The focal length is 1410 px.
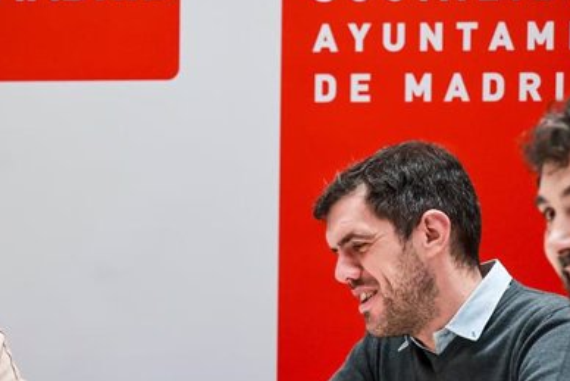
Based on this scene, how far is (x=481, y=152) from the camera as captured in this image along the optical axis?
151 inches

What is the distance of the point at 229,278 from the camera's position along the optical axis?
12.8 ft

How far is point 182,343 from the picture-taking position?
3.92m

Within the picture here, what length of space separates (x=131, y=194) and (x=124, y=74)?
34 cm

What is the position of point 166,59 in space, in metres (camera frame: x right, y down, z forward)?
(-0.33, -0.37, 3.95)

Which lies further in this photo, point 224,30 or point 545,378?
point 224,30

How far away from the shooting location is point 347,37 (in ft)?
12.8

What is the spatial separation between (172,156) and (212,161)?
113 mm

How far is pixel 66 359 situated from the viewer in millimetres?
3952

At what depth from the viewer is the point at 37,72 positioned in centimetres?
399

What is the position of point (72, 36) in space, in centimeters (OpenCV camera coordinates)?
(-60, -44, 399)

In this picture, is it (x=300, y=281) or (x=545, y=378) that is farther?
(x=300, y=281)

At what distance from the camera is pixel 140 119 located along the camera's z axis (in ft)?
13.0

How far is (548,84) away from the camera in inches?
151

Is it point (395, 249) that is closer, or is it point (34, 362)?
point (395, 249)

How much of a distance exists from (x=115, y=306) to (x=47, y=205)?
346mm

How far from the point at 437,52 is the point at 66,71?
1040 mm

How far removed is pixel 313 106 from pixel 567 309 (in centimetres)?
121

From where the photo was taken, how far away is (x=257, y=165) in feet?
12.8

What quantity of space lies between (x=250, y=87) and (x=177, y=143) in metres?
0.26

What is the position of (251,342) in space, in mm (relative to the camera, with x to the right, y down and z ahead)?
(-92, 421, 3913)
